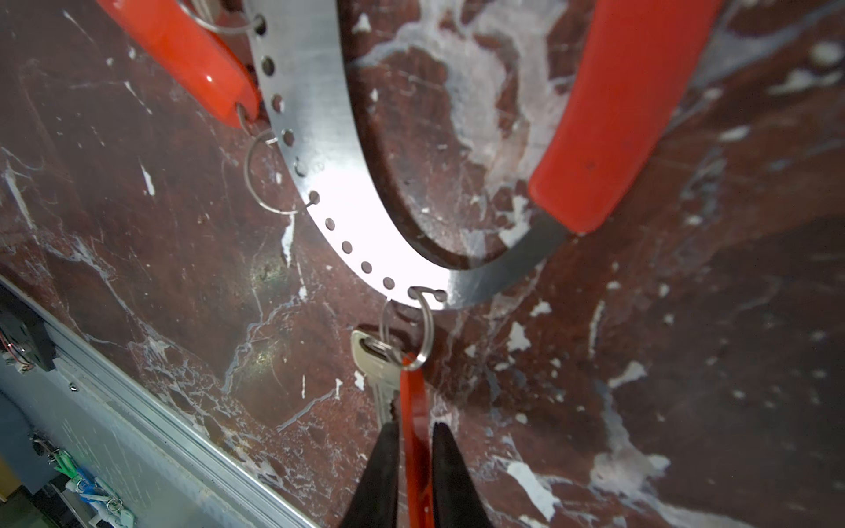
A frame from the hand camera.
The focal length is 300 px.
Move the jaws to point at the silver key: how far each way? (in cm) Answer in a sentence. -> The end effector points straight at the silver key after shifting 0.9cm to the left and 0.7cm up.
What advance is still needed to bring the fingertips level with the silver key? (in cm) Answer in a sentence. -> Along the gripper's pointing direction, the silver key lies ahead of the fingertips by 1.8cm.
